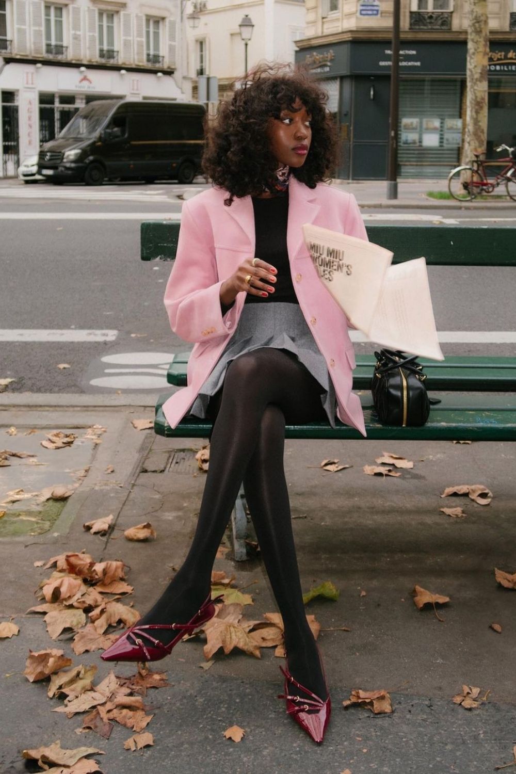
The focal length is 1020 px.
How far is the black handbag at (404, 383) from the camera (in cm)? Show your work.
Edge pixels: (400, 351), (400, 427)
Actual span ~ 22.8 cm
Span in pixels = 427 - 351 = 76 px
Distance from the camera = focal length * actual span / span in pixels = 1020 * 22.8 / 76 = 306.0 cm
